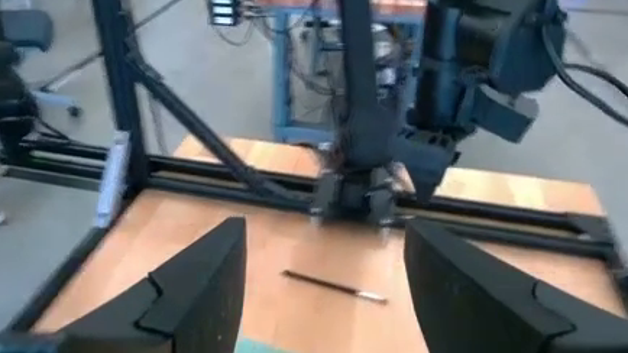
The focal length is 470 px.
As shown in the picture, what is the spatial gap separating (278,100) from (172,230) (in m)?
1.401

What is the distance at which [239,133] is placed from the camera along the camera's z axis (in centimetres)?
246.0

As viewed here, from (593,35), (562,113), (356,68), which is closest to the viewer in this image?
(356,68)

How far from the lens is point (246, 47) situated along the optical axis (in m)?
3.438

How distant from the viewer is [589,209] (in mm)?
784

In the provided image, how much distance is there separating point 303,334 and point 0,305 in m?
1.468

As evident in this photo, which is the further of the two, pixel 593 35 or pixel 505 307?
pixel 593 35

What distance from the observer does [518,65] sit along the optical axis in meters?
0.365

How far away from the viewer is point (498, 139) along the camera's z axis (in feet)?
8.516

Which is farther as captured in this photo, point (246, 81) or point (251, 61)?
point (251, 61)

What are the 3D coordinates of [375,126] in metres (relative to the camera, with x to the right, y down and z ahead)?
(0.084, -0.070, 0.656)

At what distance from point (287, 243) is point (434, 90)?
34.2cm

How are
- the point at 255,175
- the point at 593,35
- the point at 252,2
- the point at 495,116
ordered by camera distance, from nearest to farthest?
1. the point at 495,116
2. the point at 255,175
3. the point at 252,2
4. the point at 593,35

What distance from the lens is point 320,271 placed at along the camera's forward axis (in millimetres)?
652

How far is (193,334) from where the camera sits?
65 millimetres

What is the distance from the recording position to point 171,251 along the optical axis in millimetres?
667

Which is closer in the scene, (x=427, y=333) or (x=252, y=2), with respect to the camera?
(x=427, y=333)

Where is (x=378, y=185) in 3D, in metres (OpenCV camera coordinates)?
(0.096, 0.013, 0.718)

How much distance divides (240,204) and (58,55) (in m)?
3.164

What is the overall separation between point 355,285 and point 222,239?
56.4cm

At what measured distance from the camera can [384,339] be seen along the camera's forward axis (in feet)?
1.872

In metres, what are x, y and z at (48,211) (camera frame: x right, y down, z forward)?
(-1.133, 0.151, 1.942)

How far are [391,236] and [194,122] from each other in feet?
1.118
